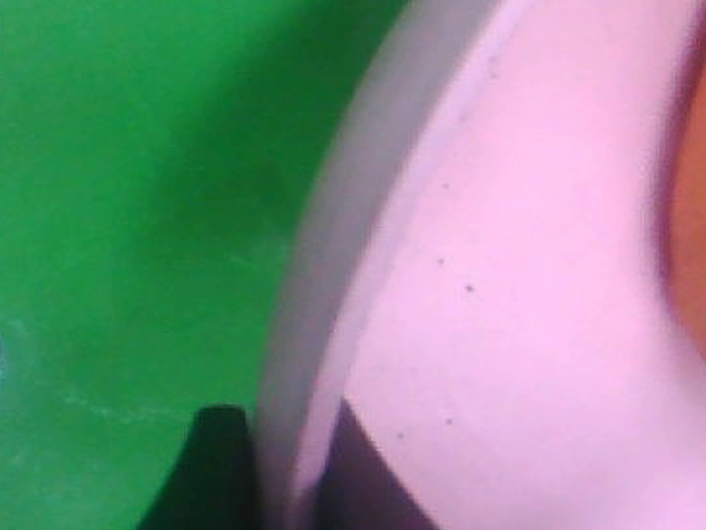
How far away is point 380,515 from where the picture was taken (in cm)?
9.2

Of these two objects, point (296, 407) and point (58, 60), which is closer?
point (296, 407)

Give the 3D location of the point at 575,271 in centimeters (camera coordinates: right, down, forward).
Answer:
(3.3, 0.1, 14.8)

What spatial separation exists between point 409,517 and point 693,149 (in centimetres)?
8.3

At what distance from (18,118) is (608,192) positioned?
0.110 m

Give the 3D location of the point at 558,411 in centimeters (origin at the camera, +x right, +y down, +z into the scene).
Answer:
(3.1, 2.2, 15.4)

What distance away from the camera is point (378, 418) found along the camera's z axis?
131 millimetres

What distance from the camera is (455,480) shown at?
14.4 cm

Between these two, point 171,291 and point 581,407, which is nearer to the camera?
point 581,407

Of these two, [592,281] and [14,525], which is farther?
[14,525]

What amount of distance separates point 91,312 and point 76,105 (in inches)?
1.75

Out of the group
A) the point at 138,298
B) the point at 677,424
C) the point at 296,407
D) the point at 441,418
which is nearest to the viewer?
the point at 296,407

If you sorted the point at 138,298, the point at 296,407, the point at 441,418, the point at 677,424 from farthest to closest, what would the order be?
1. the point at 138,298
2. the point at 677,424
3. the point at 441,418
4. the point at 296,407

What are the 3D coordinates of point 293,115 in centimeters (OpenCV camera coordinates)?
(-1.3, -3.3, 21.4)

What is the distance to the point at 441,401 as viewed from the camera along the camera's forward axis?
0.139 metres

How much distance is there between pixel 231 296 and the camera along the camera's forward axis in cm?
21.9

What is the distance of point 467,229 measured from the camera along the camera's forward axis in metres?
0.133

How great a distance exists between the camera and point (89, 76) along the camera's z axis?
189 mm

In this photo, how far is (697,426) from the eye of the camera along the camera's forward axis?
0.171 meters

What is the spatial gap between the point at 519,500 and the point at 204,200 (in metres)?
0.094

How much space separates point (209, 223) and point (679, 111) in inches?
3.98

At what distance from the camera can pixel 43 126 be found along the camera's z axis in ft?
0.612
